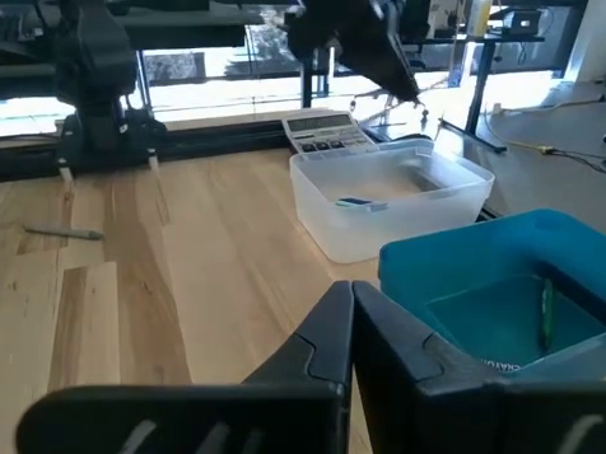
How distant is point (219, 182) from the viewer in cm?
52.6

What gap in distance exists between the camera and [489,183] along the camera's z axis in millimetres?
396

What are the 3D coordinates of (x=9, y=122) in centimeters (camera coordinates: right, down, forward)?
(-47.3, -16.9, 67.6)

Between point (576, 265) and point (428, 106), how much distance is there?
11.541ft

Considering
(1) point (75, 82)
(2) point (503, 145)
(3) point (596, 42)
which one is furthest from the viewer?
(3) point (596, 42)

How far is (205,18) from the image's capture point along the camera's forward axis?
2.967 feet

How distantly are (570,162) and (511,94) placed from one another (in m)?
1.415

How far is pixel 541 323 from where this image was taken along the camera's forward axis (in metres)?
0.319

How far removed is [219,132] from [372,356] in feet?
1.937

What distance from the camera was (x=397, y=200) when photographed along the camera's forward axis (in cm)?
36.6

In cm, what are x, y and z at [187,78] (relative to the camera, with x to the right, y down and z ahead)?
(-96.2, -124.8, 348.2)

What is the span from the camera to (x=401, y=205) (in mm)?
369

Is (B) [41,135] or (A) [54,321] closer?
(A) [54,321]

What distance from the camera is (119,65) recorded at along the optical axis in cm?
50.0

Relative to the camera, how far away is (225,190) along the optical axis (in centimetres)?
51.0

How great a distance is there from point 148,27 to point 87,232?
1.951 ft

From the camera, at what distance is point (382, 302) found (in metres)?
0.091

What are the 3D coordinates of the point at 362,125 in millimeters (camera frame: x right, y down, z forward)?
(94, -160, 647)

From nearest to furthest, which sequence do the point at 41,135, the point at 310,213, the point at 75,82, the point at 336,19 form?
the point at 336,19, the point at 310,213, the point at 75,82, the point at 41,135

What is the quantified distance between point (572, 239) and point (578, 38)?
544.8 centimetres

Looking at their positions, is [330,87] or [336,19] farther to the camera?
[330,87]

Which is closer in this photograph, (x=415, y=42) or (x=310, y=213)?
(x=310, y=213)

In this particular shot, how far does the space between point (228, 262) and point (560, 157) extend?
10.343 feet
